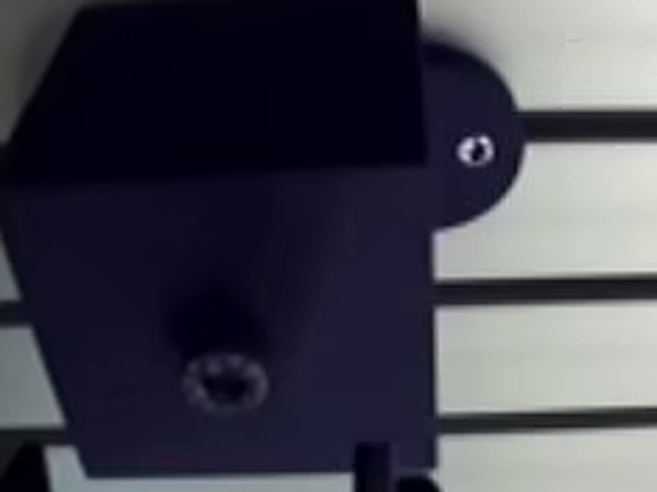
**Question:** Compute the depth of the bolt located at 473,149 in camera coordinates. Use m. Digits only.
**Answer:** 0.233

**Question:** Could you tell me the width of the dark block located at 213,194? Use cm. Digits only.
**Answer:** 7.3

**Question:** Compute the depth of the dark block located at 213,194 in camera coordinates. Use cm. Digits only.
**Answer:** 17.0

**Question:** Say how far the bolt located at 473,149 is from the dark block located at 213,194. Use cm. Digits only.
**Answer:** 8.1

